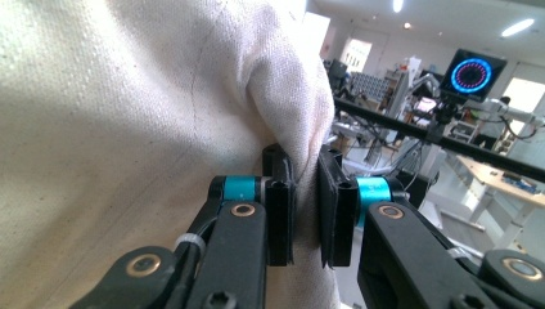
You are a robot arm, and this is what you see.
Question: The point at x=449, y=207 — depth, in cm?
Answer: 327.1 centimeters

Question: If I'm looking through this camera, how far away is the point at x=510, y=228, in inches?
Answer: 90.9 inches

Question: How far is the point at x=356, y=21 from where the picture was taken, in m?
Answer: 5.189 meters

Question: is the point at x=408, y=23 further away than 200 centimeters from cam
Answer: yes

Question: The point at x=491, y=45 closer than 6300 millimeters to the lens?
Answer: yes

